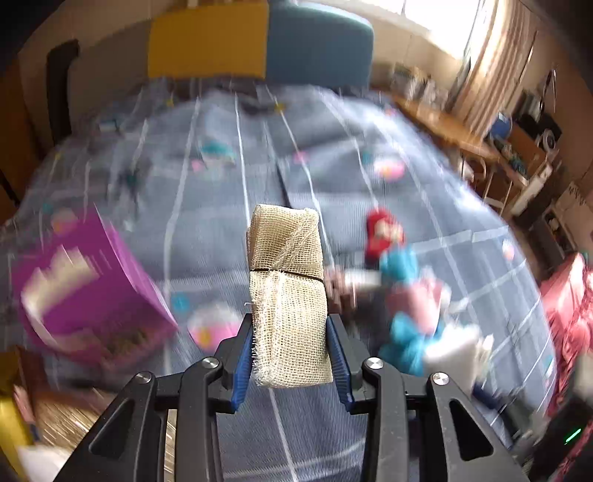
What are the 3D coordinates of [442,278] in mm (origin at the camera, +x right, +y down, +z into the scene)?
(228, 29, 287)

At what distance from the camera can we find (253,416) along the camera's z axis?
176mm

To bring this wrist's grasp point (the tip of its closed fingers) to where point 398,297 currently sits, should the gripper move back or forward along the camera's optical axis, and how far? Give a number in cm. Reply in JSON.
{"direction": "forward", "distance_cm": 6.8}

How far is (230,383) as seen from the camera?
65 millimetres

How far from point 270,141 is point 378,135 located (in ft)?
0.725

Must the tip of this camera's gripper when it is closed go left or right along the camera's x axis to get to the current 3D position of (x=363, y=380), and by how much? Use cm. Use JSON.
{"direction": "right", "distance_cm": 2.5}

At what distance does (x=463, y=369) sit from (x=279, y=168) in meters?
0.378

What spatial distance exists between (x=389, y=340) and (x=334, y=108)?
46.0cm

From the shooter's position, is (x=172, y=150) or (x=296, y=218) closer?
(x=296, y=218)

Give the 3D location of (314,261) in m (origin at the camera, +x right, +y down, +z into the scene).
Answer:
(0.013, 0.002, 0.132)

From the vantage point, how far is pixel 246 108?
47.4 centimetres

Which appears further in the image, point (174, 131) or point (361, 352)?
point (174, 131)

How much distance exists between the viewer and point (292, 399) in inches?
7.49

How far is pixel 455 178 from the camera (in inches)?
21.21

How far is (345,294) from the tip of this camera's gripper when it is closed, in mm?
95

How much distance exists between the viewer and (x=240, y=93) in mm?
507

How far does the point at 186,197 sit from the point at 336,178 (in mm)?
237

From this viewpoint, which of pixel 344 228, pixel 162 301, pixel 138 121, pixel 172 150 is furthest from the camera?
pixel 138 121

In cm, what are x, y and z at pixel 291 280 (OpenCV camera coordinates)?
(0.0, 1.1, 12.1)

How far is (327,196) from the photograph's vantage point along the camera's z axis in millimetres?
325

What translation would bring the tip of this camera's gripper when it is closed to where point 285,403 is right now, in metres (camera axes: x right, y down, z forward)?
(-0.005, 0.105, 0.057)

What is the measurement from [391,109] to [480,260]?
0.660 metres

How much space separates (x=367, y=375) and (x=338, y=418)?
16.7 cm

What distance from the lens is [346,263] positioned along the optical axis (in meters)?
0.278

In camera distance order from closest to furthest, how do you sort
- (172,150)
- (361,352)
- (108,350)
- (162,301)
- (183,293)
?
1. (361,352)
2. (108,350)
3. (162,301)
4. (183,293)
5. (172,150)

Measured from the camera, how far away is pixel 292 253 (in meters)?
0.129
